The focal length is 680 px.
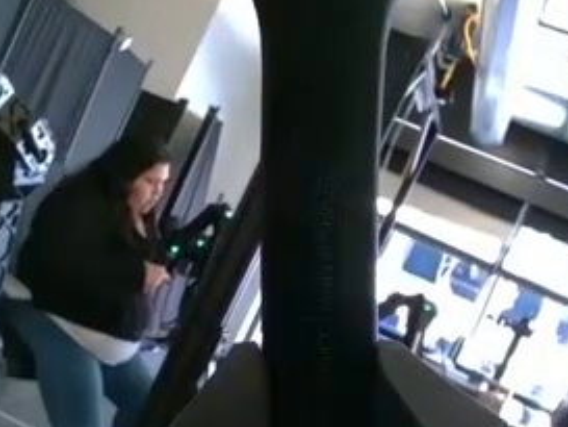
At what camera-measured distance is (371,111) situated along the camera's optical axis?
0.09 metres

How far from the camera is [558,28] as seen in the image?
11.137 ft

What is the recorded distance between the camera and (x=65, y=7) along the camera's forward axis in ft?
9.33

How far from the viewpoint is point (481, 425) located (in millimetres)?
75

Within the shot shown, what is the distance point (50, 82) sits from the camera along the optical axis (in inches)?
114.79

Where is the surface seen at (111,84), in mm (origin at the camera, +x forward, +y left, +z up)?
(3323, 841, 621)

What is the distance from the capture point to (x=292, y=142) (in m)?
0.09

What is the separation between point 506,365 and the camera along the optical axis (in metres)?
4.01

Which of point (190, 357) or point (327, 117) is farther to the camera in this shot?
point (190, 357)

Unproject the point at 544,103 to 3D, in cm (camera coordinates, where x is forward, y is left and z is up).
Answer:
(383.8, -143.5, 60.1)

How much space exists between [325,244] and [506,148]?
174.42 inches

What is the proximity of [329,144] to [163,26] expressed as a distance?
3.51 m

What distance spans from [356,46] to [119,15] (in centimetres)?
340.3

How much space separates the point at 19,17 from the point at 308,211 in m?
2.83

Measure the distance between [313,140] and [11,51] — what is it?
282.4cm

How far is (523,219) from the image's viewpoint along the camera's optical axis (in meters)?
4.19

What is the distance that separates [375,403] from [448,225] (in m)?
4.30

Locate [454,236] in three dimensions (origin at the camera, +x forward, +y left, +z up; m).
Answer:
(4.247, -1.057, -0.150)

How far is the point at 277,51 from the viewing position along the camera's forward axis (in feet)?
0.30
